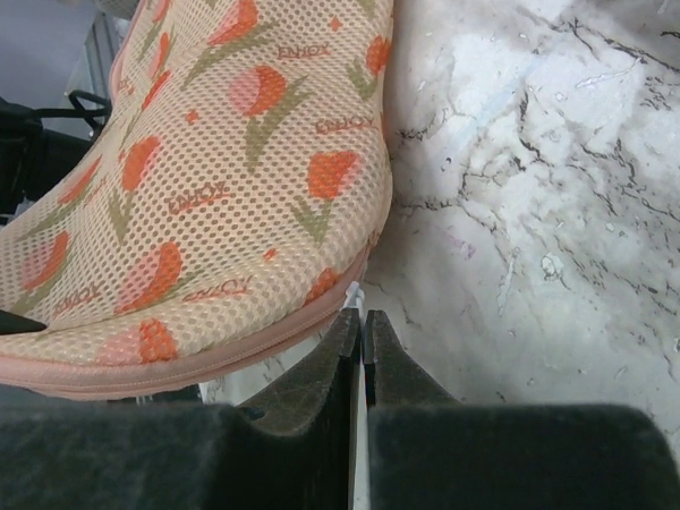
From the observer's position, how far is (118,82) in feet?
0.917

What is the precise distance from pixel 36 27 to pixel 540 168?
2.204ft

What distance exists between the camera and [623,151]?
5.52 inches

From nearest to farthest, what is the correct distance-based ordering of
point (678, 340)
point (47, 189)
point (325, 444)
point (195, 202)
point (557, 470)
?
point (557, 470)
point (325, 444)
point (678, 340)
point (195, 202)
point (47, 189)

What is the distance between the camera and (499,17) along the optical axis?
0.182m

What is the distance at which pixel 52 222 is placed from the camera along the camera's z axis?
21.3 centimetres

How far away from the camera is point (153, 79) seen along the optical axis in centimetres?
25.1

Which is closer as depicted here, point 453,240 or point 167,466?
point 167,466

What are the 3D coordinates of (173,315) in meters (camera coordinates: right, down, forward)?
(-0.048, 0.018, 0.147)

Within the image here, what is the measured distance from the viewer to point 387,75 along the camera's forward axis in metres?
0.223

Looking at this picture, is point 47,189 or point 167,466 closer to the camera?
point 167,466

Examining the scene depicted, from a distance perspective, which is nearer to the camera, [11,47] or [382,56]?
[382,56]

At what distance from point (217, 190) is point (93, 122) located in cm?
38.3

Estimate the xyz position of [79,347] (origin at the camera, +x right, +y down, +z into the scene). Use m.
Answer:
(-0.075, 0.027, 0.149)

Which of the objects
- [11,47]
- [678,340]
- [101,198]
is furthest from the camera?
[11,47]

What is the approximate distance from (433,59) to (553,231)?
95 mm

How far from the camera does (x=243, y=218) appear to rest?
16.6cm

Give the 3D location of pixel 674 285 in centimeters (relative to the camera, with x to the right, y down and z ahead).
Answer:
(9.1, 0.8, 12.5)

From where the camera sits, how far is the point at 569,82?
157 millimetres

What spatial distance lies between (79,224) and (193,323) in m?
0.090

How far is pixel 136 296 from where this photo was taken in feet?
0.557

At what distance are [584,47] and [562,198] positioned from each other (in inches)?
2.03

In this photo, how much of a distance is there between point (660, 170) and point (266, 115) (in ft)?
0.431
